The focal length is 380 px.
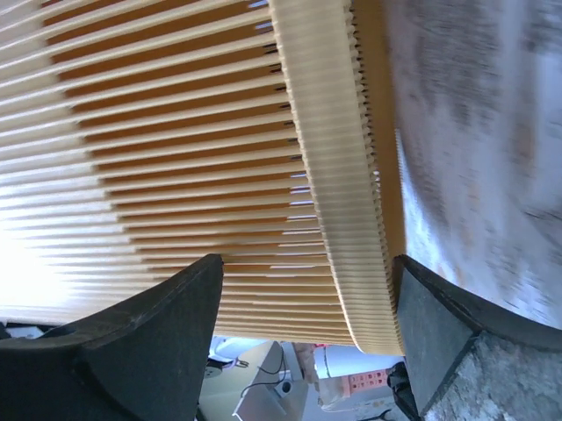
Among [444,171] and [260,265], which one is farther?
[444,171]

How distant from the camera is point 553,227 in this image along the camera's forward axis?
4.28 inches

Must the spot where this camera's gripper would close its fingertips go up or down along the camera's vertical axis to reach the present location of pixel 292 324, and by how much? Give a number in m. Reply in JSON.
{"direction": "down", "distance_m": 0.029}

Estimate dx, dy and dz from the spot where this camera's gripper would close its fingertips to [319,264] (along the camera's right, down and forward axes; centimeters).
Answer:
(0.4, 0.0, -0.8)

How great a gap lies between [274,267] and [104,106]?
85mm

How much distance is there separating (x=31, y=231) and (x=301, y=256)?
5.21 inches

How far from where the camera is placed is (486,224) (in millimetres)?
167

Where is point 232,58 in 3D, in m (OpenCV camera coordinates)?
(-0.014, -0.045, 0.115)

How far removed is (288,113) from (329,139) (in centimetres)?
1.8

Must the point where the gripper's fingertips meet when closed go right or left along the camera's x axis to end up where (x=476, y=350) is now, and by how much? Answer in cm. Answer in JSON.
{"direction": "right", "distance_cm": 2.8}

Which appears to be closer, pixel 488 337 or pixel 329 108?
pixel 488 337

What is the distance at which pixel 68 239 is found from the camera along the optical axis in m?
0.18

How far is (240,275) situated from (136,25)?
9.5 cm

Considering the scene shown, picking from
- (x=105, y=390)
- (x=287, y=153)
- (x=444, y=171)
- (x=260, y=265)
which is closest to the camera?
(x=105, y=390)

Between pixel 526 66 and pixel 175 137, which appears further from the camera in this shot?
pixel 175 137

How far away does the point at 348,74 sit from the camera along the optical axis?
9.6 cm

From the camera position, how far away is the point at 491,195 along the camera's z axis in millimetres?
154

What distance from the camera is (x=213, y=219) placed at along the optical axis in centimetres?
14.7

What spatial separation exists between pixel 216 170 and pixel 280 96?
37 millimetres

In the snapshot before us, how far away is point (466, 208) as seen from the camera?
0.19 metres

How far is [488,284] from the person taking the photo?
17.9 cm

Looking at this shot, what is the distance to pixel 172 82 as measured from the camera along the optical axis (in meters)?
0.12

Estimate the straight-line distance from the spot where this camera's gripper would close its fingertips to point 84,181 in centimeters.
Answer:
9.5

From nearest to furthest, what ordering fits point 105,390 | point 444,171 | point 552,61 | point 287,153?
1. point 105,390
2. point 552,61
3. point 287,153
4. point 444,171

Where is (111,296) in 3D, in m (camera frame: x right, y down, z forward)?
(-0.082, 0.042, 0.189)

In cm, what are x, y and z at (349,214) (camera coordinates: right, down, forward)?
(2.1, 0.1, 11.6)

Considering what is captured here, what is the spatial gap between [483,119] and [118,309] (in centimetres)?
14.5
